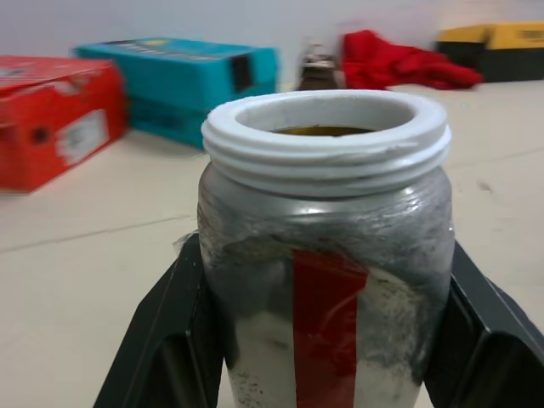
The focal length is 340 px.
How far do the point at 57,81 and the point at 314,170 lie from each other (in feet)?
1.296

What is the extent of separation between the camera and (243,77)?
0.419 metres

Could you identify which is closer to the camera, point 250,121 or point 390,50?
point 250,121

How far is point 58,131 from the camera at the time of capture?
352 millimetres

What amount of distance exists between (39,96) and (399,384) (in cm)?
39.6

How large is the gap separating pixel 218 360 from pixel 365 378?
0.101ft

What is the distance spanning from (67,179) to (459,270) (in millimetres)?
374

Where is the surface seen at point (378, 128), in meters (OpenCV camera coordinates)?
(0.021, -0.015, 0.068)

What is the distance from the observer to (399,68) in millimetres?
682

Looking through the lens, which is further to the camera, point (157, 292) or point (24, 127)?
point (24, 127)

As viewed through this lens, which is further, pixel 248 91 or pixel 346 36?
pixel 346 36

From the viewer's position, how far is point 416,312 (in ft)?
0.190

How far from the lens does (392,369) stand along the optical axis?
6.2 centimetres

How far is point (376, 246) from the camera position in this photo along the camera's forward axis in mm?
53

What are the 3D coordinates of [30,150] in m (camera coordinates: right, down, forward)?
(-0.241, -0.052, 0.323)

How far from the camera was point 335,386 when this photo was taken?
62 millimetres

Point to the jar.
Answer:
[327,281]

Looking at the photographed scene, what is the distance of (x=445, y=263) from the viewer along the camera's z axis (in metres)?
0.059
